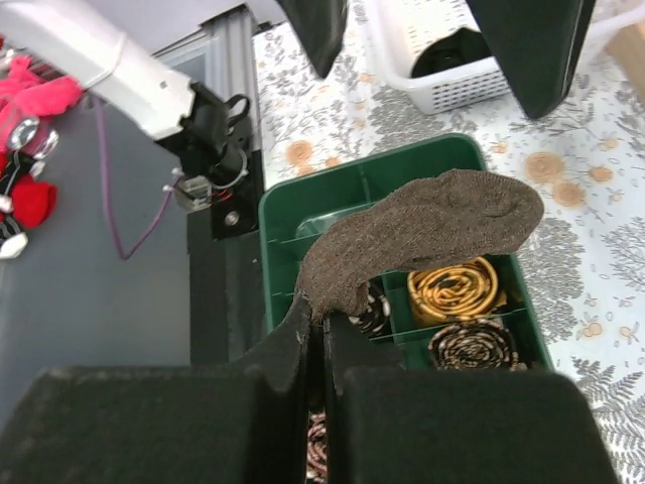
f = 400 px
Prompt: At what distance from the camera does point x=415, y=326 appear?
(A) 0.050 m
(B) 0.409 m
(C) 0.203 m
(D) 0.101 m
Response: B

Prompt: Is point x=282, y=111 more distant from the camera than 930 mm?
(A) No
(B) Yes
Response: A

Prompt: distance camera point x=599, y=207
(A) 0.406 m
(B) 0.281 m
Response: A

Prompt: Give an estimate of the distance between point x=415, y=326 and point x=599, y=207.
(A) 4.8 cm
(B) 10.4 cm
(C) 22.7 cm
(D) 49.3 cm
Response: C

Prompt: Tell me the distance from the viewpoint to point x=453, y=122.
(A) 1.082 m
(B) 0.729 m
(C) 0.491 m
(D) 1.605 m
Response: C

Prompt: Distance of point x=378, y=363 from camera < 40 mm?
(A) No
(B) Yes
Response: A

